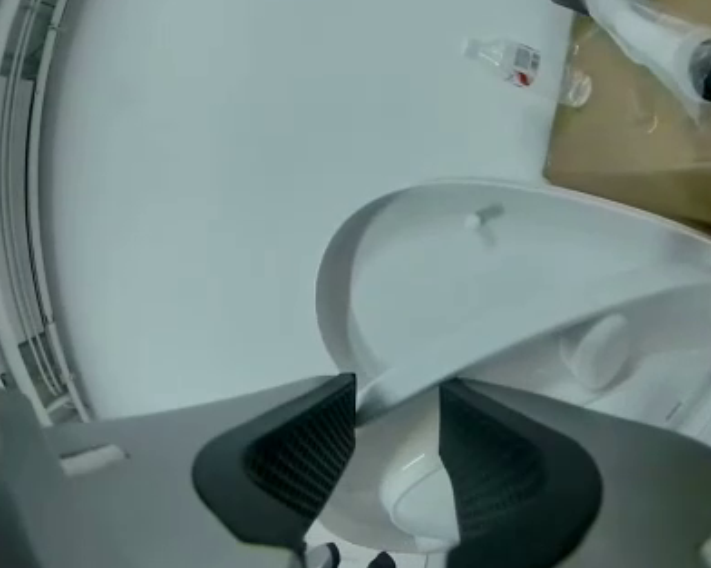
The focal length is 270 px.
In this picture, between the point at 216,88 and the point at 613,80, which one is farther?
the point at 216,88

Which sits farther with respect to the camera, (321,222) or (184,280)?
(184,280)

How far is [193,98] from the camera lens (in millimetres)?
544

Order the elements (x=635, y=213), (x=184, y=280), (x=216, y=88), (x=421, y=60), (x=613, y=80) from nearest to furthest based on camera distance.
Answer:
(x=635, y=213), (x=613, y=80), (x=421, y=60), (x=216, y=88), (x=184, y=280)

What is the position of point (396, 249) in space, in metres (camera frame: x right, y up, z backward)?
(0.047, 0.040, -0.311)

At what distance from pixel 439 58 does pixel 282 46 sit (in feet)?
1.088

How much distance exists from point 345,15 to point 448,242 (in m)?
0.509

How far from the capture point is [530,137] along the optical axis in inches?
15.44

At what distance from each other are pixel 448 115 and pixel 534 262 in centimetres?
33.9

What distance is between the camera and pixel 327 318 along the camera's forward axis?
1.242 feet

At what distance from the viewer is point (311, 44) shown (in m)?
0.433

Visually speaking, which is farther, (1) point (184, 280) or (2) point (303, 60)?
(1) point (184, 280)

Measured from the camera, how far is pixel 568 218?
203 mm

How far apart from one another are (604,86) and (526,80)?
0.401 feet

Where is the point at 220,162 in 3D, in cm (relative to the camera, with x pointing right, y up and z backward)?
(-32.2, 27.0, -58.1)

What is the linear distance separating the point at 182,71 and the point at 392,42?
0.534 meters

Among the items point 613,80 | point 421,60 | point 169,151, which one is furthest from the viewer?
point 169,151

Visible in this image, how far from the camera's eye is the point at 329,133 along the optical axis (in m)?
0.494

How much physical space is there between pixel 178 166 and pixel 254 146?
0.244 m

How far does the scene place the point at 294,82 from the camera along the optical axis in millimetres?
472

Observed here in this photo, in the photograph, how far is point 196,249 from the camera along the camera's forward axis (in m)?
0.684

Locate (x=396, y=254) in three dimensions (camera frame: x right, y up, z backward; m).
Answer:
(0.047, 0.033, -0.314)

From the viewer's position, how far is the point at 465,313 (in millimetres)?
304
